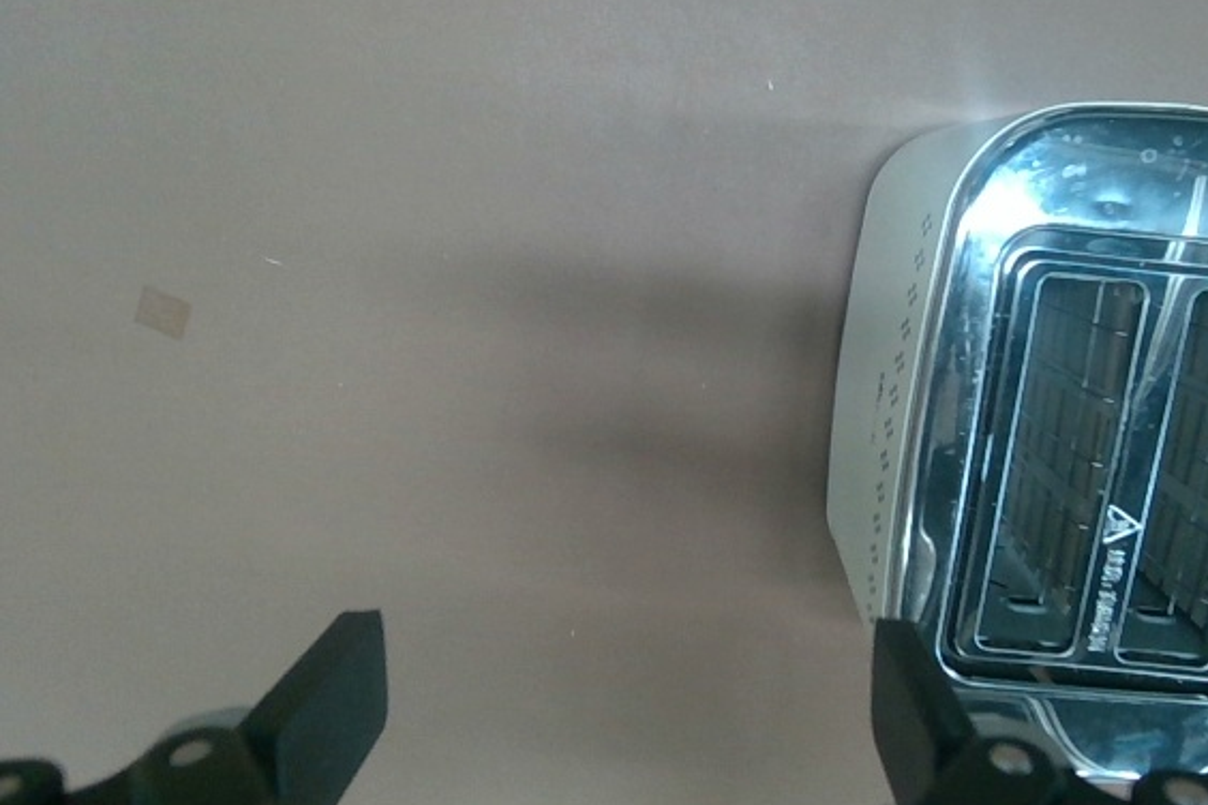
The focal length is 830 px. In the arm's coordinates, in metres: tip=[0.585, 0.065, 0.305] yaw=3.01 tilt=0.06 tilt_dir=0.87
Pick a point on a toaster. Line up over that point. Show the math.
Toaster: at (1106, 358)
Going straight down, the gripper lands at: (683, 351)
Error right in the image ≈ 0.158 m
Error up in the image ≈ 0.027 m
Image right, in the arm's axes = (cos(yaw), sin(yaw)) = (cos(3.01), sin(3.01)) = (-0.991, 0.131)
Image up, in the arm's axes = (-sin(yaw), cos(yaw)) = (-0.131, -0.991)
Move = error right * image right + error up * image up = 0.158 * (-0.991, 0.131) + 0.027 * (-0.131, -0.991) = (-0.160, -0.006) m
New position = tip + move = (0.585, 0.065) + (-0.160, -0.006) = (0.425, 0.059) m
Distance to move = sqrt((-0.160)^2 + (-0.006)^2) = 0.160 m
Lined up before the move (within 0.02 m)? 0.160 >= 0.02, so no
